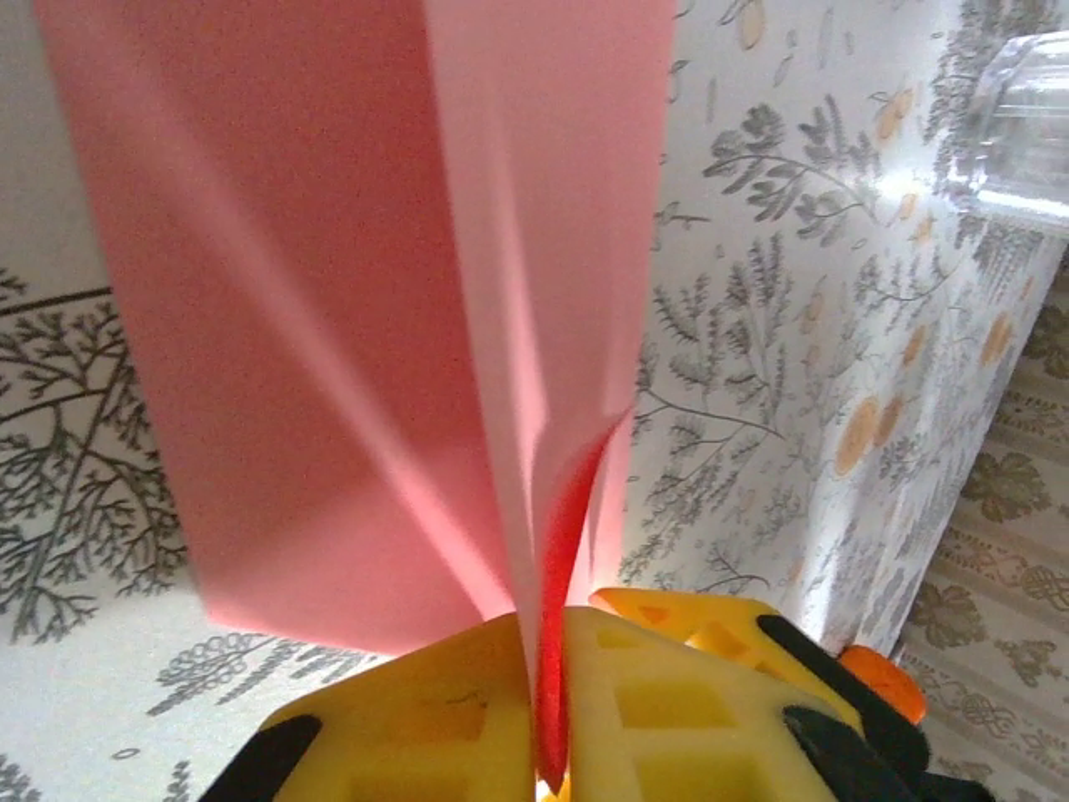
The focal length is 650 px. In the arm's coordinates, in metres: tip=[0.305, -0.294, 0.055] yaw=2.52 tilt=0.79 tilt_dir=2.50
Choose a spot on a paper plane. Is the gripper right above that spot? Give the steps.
Paper plane: pixel (336, 335)
Going straight down, the gripper lands at: (413, 536)
Offset right in the picture ≈ -0.008 m
Offset up in the picture ≈ 0.040 m
Picture right, in the arm's axes = (cos(yaw), sin(yaw)) = (cos(2.52), sin(2.52)) = (-0.813, 0.582)
Picture up, in the arm's axes = (-sin(yaw), cos(yaw)) = (-0.582, -0.813)
Move = offset right * picture right + offset up * picture up = -0.008 * (-0.813, 0.582) + 0.040 * (-0.582, -0.813) = (-0.017, -0.037) m
Target = tip + move = (0.305, -0.294) + (-0.017, -0.037) = (0.288, -0.331) m
Length of the move = sqrt((-0.017)^2 + (-0.037)^2) = 0.041 m
Lined up (within 0.02 m)? 0.041 >= 0.02, so no
